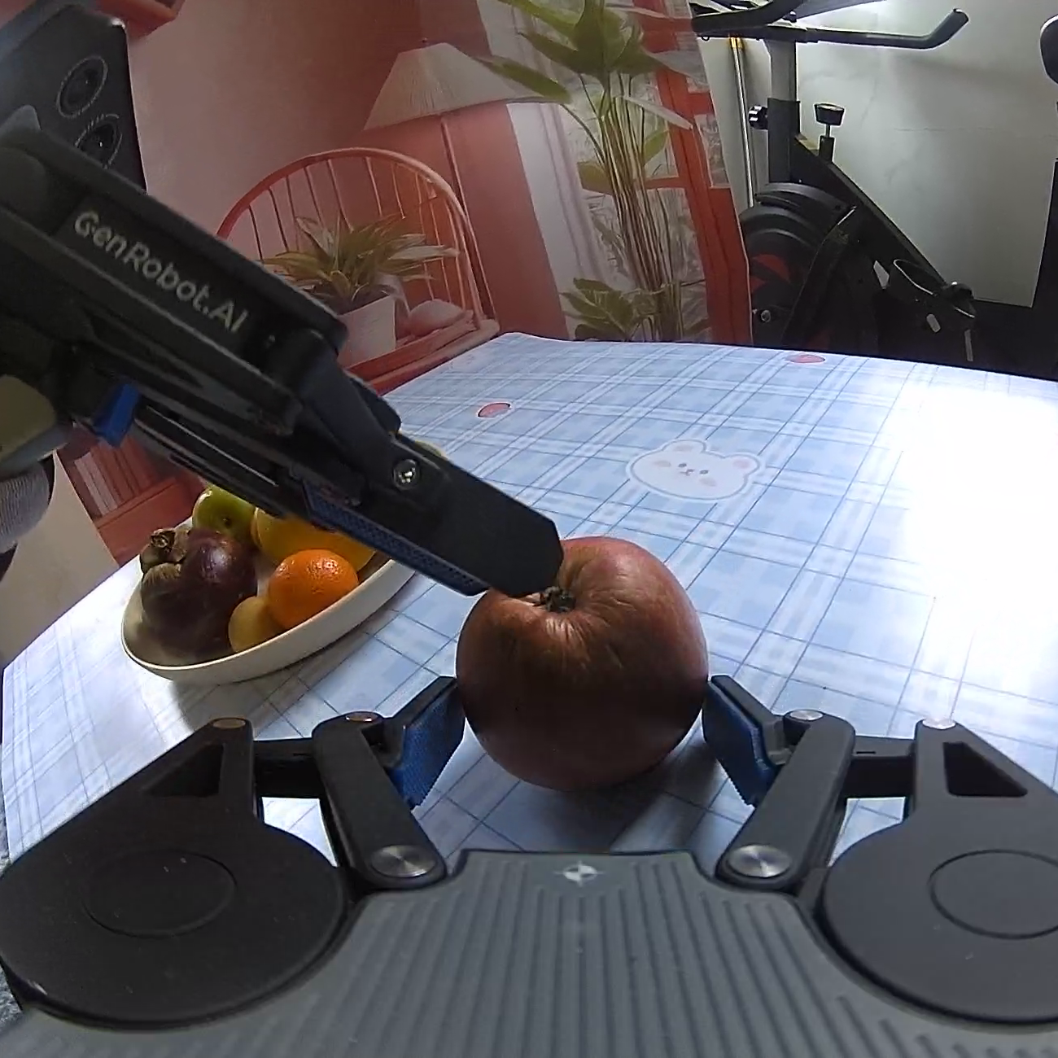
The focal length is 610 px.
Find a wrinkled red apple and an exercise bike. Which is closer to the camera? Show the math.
Wrinkled red apple: pixel (582, 681), depth ≈ 11.8 cm
Exercise bike: pixel (839, 281), depth ≈ 96.3 cm
Comparison: 11.8 < 96.3
Closer to the camera: wrinkled red apple
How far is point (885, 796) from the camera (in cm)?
8.4
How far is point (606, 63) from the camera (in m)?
0.789
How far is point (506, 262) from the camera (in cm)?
88.8
